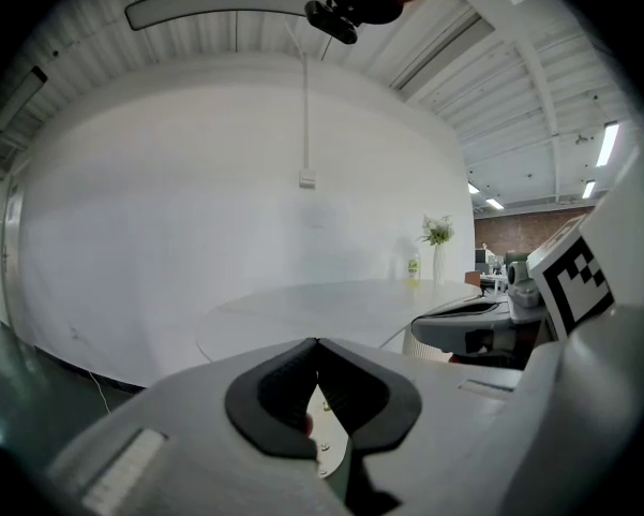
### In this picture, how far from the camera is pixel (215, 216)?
69.9 centimetres

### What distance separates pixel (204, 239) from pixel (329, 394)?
85.1 centimetres

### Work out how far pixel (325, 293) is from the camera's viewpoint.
70.9 centimetres

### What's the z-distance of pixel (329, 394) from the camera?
8.7 centimetres

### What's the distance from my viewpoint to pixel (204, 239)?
68.1 centimetres

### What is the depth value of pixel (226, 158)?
70.3 centimetres

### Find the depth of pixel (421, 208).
115.1 centimetres

